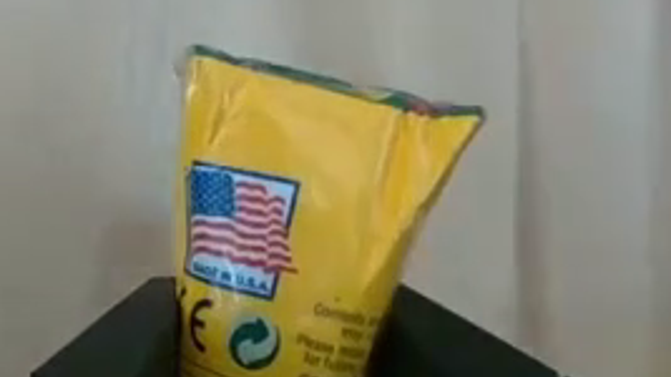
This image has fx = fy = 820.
Input: How far away does the yellow crayon pack near 285,270 sit from the point where this was shot?
A. 44 mm
B. 22 mm
C. 88 mm
D. 11 mm
Output: C
Input: Could you estimate how far the point at 539,164 is from the camera?
A. 488 mm
B. 79 mm
C. 267 mm
D. 146 mm
Output: C
Input: Based on this photo, what's the distance between the point at 395,21 and the yellow crayon pack near 285,270?
A. 180 mm
B. 349 mm
C. 675 mm
D. 1309 mm
Output: A
Input: The point at 355,94 or the point at 503,74: which one is farther away from the camera?
A. the point at 503,74
B. the point at 355,94
Output: A
Input: Between the point at 355,94 and the point at 503,74, what's the distance?
A. 99 mm
B. 619 mm
C. 336 mm
D. 182 mm
Output: D
Input: How far is it from the point at 539,164 over to the point at 91,43?
A. 143 mm
B. 71 mm
Output: A
